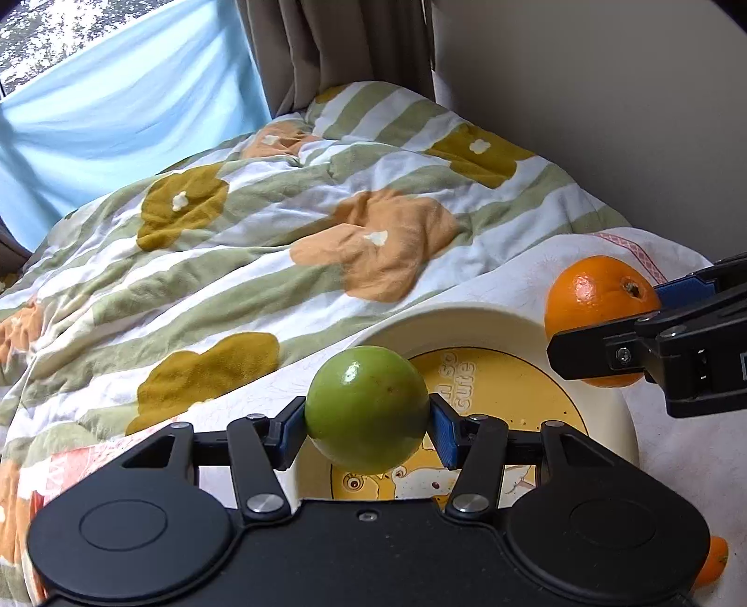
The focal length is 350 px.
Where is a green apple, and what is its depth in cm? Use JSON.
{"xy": [367, 401], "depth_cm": 11.6}
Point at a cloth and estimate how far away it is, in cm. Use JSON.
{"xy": [309, 47], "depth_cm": 75.8}
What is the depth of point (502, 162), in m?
0.648
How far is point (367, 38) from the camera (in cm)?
87.0
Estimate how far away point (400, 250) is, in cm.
54.4
